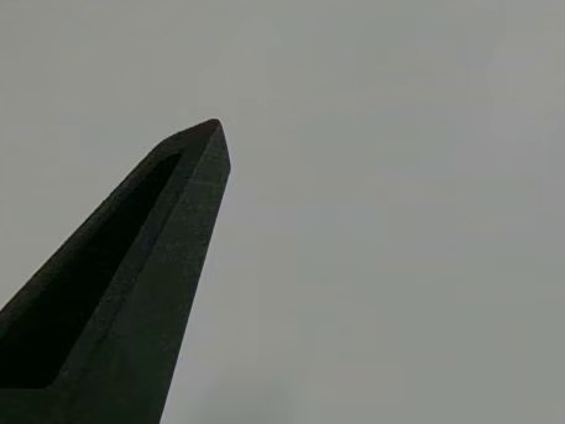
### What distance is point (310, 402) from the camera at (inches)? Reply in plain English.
Point (310, 402) lies at roughly 9.5 inches from the camera.

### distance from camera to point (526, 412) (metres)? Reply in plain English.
Point (526, 412) appears at a camera distance of 0.225 metres.

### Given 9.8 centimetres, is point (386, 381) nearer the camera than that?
no

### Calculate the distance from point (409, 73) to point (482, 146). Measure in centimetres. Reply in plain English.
distance from point (409, 73) to point (482, 146) is roughly 6.1 centimetres

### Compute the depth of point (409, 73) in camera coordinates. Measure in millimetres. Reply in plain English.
From the viewpoint of this photo, point (409, 73) is 351 millimetres away.

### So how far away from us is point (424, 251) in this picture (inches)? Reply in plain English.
From the lens, point (424, 251) is about 10.8 inches away.

